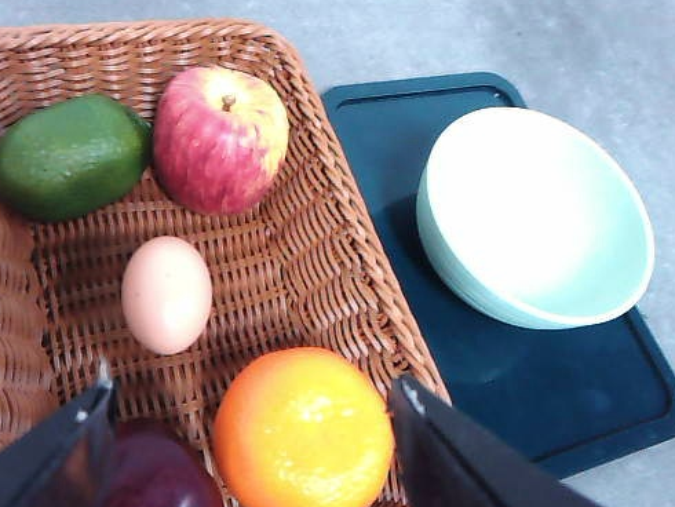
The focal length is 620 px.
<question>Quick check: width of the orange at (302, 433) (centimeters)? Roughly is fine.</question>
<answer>Around 7cm, I'd say.</answer>
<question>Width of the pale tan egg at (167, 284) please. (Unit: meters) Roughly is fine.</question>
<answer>It measures about 0.04m.</answer>
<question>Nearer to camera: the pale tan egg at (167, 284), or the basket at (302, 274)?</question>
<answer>Going with the pale tan egg.</answer>
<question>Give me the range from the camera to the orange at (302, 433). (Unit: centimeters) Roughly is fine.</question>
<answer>25cm from the camera.</answer>
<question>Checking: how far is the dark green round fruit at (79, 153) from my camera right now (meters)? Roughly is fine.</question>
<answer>0.30m or so.</answer>
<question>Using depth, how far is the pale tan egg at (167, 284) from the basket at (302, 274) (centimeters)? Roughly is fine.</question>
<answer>I get 8cm.</answer>
